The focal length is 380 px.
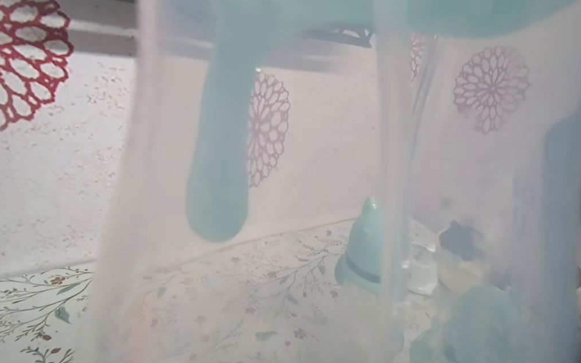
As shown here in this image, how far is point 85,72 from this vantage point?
19.20 inches

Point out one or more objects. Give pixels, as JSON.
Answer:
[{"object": "bottle", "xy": [315, 204]}]

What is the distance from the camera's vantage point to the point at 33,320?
43.3cm

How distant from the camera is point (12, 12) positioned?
43.6cm

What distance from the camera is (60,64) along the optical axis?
1.551ft

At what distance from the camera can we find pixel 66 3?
0.459 meters

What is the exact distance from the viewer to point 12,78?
17.89 inches

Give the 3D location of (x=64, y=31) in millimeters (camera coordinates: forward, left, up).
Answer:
(464, 266, 166)

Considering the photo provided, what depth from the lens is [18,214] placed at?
502 mm

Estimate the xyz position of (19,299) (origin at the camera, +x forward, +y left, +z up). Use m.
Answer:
(0.457, 0.315, -0.130)

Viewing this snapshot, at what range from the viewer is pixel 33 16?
44.7cm
